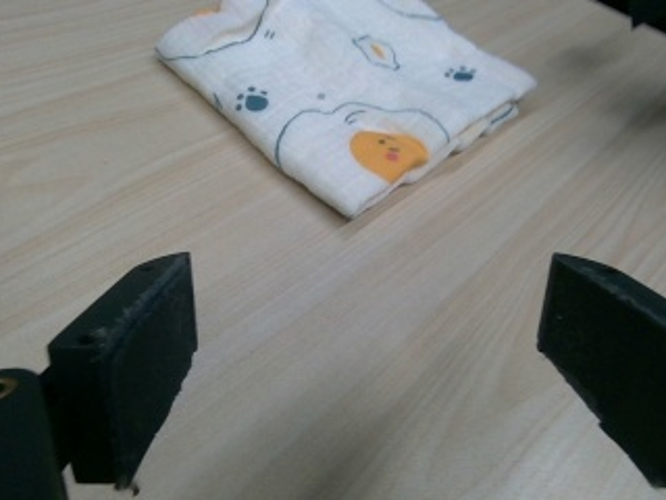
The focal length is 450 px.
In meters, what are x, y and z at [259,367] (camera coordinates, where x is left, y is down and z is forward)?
(0.023, 0.037, 0.142)

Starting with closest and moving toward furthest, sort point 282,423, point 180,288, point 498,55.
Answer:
point 180,288 → point 282,423 → point 498,55

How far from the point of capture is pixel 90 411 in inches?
2.50

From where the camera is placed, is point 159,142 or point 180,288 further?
point 159,142

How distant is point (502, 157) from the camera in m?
0.227

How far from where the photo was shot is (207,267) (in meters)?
0.161

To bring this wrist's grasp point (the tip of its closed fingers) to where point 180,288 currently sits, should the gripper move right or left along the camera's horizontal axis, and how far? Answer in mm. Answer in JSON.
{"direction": "left", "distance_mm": 38}

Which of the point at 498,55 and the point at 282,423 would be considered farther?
the point at 498,55

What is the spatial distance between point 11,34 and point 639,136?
0.346 meters

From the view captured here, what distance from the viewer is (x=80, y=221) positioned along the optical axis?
164 millimetres

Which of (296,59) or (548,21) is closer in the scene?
(296,59)

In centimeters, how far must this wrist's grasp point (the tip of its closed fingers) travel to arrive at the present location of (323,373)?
4.7

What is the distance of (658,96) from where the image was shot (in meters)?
0.291

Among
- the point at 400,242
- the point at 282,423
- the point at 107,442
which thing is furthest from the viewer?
the point at 400,242

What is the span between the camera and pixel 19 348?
0.133 metres

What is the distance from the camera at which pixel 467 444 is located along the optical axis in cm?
13.7

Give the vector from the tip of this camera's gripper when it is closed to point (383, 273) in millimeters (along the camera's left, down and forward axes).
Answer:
(-10, 3, 59)

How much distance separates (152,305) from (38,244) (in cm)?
10.9

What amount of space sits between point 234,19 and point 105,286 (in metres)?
0.153

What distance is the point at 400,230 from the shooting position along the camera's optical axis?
0.186m

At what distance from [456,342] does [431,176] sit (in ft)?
0.277

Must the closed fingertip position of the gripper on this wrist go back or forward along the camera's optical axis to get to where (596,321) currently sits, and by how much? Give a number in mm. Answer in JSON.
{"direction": "back", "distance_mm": 32}

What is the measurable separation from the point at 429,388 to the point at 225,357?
6.6 cm

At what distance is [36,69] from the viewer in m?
0.213

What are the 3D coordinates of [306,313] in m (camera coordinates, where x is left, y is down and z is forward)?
(0.009, 0.022, 0.156)

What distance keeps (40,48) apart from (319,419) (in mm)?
227

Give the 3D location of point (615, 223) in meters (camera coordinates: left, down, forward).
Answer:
(-0.131, -0.012, 0.209)
